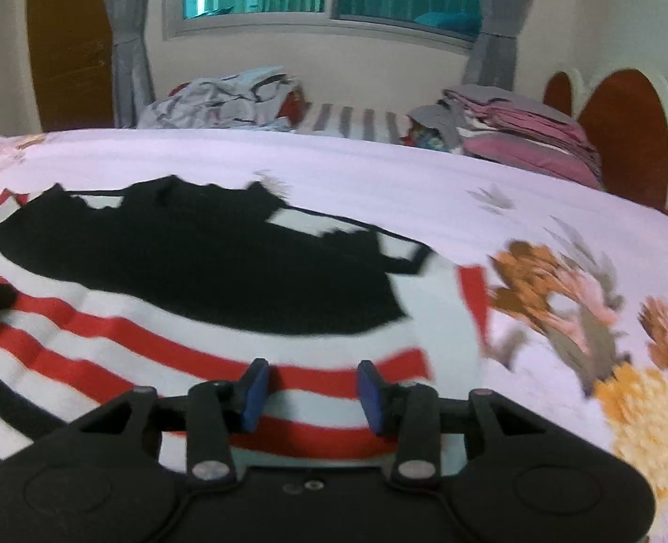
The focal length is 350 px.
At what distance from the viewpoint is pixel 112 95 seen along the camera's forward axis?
150.7cm

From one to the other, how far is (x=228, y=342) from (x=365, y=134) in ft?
4.040

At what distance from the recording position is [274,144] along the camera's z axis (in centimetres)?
39.1

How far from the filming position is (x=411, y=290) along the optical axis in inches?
8.25

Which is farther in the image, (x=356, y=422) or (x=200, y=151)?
(x=200, y=151)

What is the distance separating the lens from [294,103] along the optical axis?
1295 mm

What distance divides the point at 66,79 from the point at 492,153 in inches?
92.07

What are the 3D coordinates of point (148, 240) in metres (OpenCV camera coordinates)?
(-0.135, -0.024, 0.228)

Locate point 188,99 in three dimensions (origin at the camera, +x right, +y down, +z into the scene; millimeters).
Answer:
(-520, -631, 1074)

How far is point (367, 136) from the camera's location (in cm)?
124.3

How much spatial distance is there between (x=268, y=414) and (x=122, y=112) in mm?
1976

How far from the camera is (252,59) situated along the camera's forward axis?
146.7cm

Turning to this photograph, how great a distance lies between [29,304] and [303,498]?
0.737ft

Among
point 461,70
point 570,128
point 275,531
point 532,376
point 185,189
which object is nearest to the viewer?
point 275,531

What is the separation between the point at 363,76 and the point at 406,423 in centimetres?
172.0

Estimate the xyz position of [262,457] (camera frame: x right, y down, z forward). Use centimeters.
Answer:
(-2.9, 7.6, 12.6)

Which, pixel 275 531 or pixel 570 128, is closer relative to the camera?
pixel 275 531

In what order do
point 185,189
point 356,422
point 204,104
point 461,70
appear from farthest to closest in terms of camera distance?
point 461,70, point 204,104, point 185,189, point 356,422

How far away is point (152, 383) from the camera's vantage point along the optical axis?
0.141m

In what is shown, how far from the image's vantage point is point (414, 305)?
199 mm

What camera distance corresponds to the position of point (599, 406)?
0.525ft

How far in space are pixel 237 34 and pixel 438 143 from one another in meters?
1.212

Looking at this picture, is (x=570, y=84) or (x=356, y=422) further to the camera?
(x=570, y=84)
